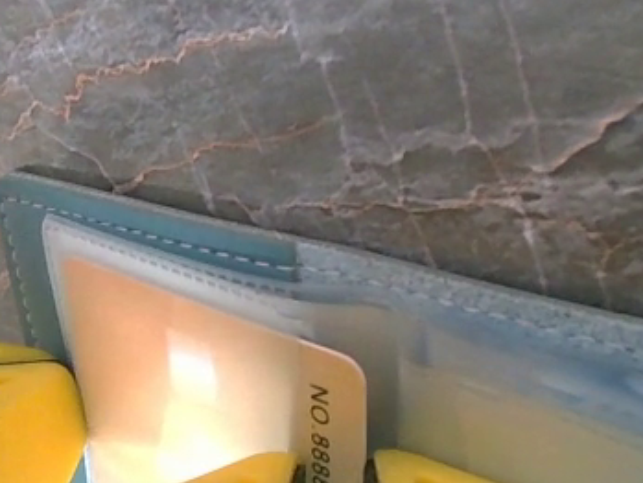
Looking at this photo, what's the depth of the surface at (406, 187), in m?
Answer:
That's 0.079 m.
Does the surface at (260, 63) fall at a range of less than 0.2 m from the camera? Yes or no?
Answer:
Yes.
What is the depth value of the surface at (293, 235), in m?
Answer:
It's roughly 0.090 m from the lens.
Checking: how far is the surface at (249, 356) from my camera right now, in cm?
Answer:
The depth is 9.3 cm.
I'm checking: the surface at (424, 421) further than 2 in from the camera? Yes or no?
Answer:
Yes.
